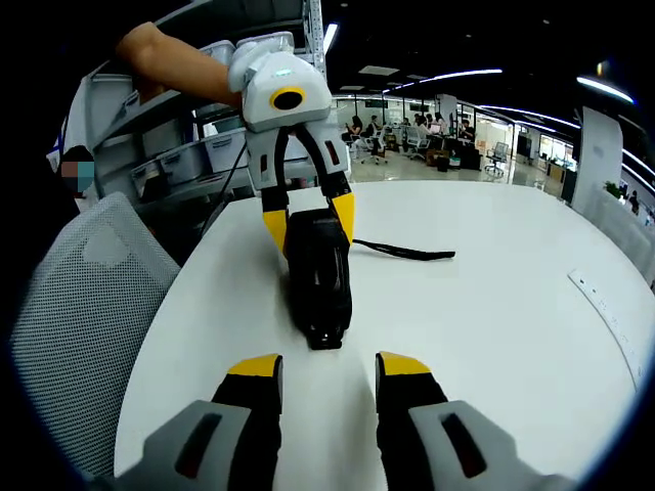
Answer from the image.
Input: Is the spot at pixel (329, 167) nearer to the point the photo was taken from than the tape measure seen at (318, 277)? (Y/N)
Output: N.
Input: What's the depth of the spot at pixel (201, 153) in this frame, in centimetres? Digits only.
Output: 104.7
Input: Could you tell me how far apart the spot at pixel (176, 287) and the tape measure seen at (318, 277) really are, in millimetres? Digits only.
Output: 211
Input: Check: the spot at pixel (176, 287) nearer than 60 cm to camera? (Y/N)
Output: Y.
